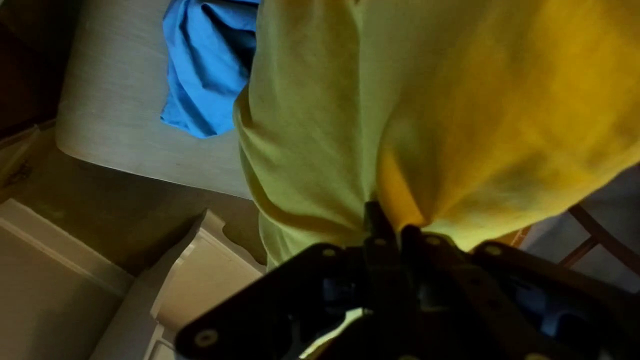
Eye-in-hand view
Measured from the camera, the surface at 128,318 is 40.2 inches away.
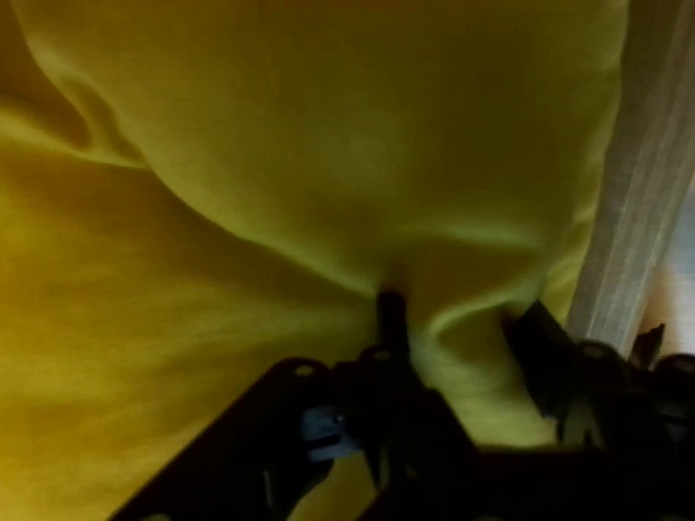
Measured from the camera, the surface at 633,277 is 7.0 inches away.
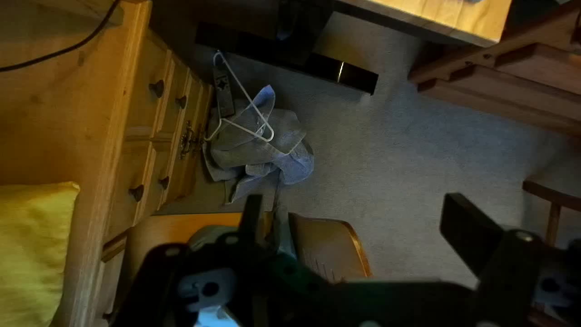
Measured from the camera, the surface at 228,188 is 46.8 inches away.
